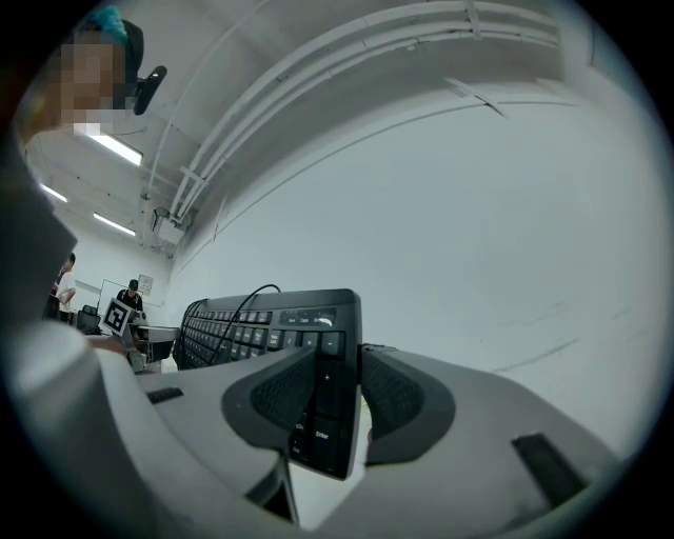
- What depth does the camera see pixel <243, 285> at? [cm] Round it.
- 91 centimetres.
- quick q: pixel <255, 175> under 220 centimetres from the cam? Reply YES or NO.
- YES.
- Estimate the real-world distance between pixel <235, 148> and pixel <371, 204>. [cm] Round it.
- 170 centimetres.
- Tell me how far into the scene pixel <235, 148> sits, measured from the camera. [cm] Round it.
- 128 centimetres.
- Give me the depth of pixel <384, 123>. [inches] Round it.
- 30 inches.
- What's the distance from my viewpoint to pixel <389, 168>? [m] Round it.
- 0.63 metres.
